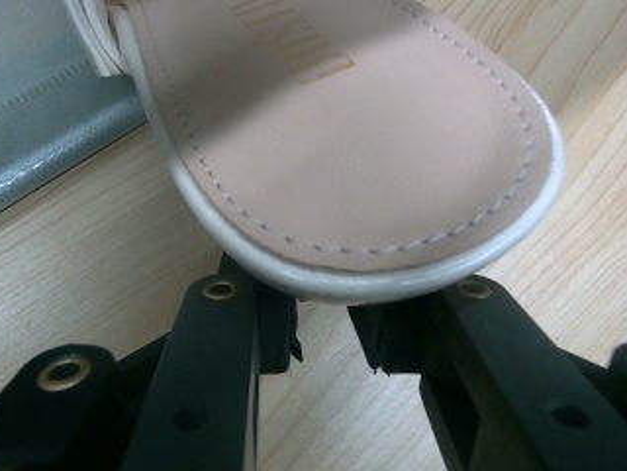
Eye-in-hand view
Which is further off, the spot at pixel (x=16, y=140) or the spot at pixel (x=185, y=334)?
the spot at pixel (x=16, y=140)

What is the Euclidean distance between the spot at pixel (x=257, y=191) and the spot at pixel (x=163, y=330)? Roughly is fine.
69 mm

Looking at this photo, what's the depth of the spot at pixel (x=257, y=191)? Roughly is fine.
76 mm

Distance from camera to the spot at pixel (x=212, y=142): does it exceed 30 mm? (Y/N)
Y

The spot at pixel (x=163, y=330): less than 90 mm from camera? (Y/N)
N

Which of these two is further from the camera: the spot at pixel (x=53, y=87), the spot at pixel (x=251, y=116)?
the spot at pixel (x=53, y=87)

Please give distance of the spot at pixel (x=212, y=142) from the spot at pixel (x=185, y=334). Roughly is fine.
37 mm

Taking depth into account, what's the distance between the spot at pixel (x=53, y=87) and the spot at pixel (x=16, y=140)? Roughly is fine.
21 mm

